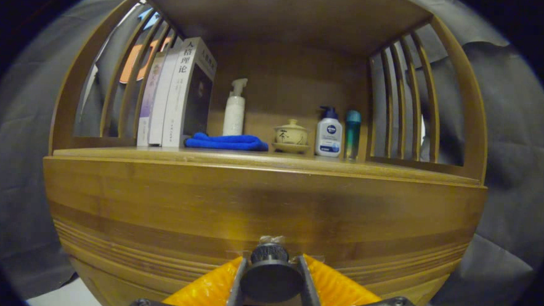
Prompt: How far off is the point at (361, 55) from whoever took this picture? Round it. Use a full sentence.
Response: Measured from the camera, the point at (361, 55) is 0.50 m away.

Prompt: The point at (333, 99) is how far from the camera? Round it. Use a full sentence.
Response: Measured from the camera, the point at (333, 99) is 0.53 m away.

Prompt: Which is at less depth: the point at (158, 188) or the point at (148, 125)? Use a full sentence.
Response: Comparing how far the point at (158, 188) and the point at (148, 125) are from the camera, the nearer is the point at (158, 188).

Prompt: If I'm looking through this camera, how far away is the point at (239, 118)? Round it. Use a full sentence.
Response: Measured from the camera, the point at (239, 118) is 0.46 m away.

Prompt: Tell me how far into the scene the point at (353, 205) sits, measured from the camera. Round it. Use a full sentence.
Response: Judging by eye, the point at (353, 205) is 0.14 m from the camera.

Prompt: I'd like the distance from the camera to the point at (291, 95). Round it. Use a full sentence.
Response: In this image, the depth of the point at (291, 95) is roughly 0.52 m.

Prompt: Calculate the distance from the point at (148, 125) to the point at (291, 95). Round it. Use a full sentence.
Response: The point at (291, 95) lies at a distance from the point at (148, 125) of about 0.37 m.

